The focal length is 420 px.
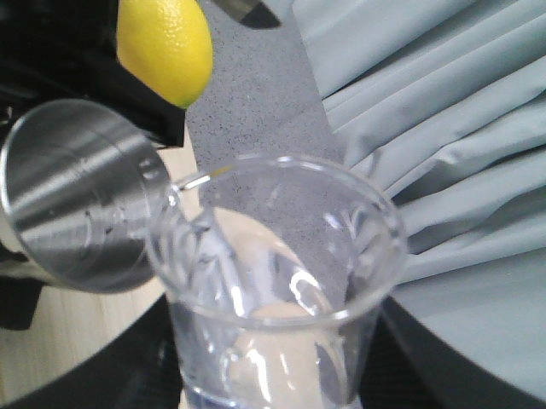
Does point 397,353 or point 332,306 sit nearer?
point 397,353

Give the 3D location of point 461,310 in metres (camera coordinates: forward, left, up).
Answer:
(0.530, -0.233, -0.145)

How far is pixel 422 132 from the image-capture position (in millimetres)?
534

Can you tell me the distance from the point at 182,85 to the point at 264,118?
204 mm

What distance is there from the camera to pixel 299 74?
59.0 cm

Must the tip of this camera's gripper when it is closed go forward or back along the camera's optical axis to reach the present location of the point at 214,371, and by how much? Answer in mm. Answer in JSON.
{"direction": "back", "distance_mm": 27}

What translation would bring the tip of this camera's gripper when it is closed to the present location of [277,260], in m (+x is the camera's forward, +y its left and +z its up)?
(0.023, 0.000, 0.010)

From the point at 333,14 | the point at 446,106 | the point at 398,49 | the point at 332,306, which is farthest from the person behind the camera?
the point at 333,14

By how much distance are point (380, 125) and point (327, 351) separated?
0.509 meters

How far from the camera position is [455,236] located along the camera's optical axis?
1.692 feet

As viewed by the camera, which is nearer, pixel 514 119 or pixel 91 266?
pixel 91 266

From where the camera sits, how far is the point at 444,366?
0.072 meters

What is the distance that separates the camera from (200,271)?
12.9cm

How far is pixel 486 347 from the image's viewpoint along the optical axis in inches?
19.57

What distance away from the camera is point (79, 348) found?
0.204 m

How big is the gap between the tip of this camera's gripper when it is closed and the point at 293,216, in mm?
30

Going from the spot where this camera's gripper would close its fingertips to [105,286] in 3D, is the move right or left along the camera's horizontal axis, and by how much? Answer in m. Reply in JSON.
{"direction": "left", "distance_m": 0.038}

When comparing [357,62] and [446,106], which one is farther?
[357,62]

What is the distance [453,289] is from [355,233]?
0.453 metres

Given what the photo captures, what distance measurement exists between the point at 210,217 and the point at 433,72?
0.475 m

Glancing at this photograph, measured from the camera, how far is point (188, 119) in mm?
361

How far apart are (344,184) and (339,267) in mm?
33

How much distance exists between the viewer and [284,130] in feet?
1.626

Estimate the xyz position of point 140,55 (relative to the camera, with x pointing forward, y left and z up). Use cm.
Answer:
(25.5, 8.2, 8.5)

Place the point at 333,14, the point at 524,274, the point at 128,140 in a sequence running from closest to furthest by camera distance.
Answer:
the point at 128,140 < the point at 524,274 < the point at 333,14

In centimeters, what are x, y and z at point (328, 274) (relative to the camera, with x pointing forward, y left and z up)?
(14.1, -1.8, -2.7)

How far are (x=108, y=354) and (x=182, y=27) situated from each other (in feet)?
0.752
